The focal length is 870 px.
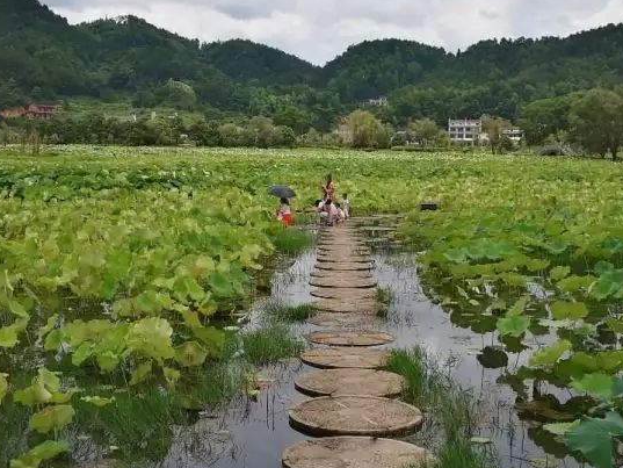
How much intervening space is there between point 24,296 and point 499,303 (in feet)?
12.4

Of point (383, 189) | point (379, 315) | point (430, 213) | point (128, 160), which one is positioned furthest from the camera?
point (128, 160)

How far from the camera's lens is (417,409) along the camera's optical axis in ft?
15.6

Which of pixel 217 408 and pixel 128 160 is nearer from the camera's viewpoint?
pixel 217 408

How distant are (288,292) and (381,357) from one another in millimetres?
2919

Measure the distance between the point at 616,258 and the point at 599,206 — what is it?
5160mm

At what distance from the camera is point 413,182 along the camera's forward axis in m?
24.3

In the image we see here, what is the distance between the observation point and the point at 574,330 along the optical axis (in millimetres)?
6728

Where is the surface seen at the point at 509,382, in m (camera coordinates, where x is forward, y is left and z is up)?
(5.57, -1.25, -0.93)

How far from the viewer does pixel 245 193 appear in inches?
689

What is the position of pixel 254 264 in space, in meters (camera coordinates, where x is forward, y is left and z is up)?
(9.07, 0.59, -0.31)

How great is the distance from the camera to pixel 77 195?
1581 centimetres

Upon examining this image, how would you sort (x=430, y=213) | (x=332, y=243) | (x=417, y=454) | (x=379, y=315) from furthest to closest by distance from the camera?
1. (x=430, y=213)
2. (x=332, y=243)
3. (x=379, y=315)
4. (x=417, y=454)

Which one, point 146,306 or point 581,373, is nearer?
point 581,373

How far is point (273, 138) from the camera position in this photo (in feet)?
220

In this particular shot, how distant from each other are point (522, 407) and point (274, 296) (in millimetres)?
3784

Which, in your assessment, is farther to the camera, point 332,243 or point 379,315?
point 332,243

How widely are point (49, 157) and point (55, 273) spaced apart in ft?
97.3

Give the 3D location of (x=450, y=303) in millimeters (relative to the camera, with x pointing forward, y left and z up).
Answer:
(8187, -1298, -644)

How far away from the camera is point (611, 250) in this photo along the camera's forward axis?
9.30 m

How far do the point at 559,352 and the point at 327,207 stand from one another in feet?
35.6

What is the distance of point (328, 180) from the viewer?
15493 millimetres

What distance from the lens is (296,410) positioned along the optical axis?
478 cm
